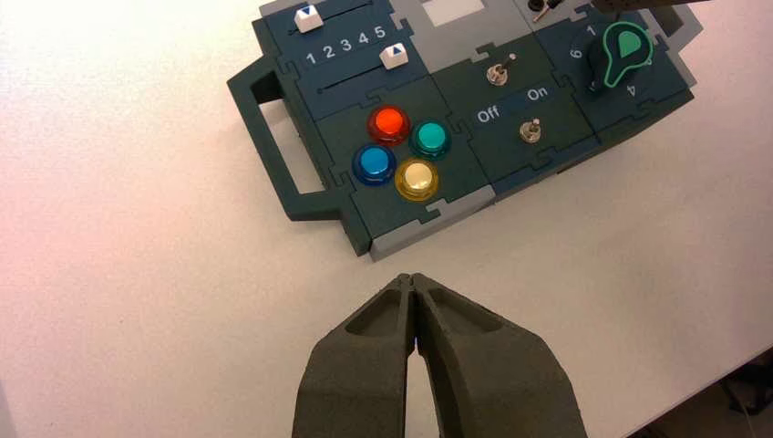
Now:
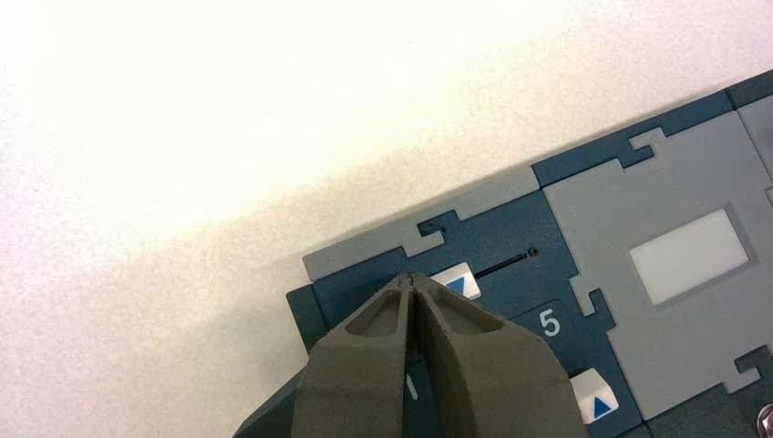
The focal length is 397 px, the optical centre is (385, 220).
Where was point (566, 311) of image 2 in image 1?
[388, 27]
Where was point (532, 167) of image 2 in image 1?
out of view
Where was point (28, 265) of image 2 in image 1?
[109, 75]
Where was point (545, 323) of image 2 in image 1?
[377, 32]
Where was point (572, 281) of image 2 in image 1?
[390, 15]
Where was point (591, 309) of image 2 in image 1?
[401, 27]
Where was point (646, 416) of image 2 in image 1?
[430, 71]
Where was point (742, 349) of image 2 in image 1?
[481, 43]
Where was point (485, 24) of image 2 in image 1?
out of view
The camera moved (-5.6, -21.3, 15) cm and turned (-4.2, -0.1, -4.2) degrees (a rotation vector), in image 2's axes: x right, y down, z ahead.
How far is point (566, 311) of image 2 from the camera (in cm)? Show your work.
Same point in image 1: (388, 27)
Lens distortion: small
With the camera's turn undone = (388, 27) rotated by (4.2, 0.1, 4.2) degrees = (405, -10)
Parallax in y = -10 - 311 = -321 px
Pixels from centre = -10 - 220 = -230 px
Depth = (focal length × move down - pixels from centre × move ahead) / parallax = (397 × (-21.3) - (-230) × 15) / (-321) = (-8456.1 - (-3450)) / (-321) = -5006.1 / (-321) = 15.6 cm
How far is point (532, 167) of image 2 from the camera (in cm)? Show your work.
Same point in image 1: out of view, so can't triangulate
Depth by eye ≈ 16.2 cm
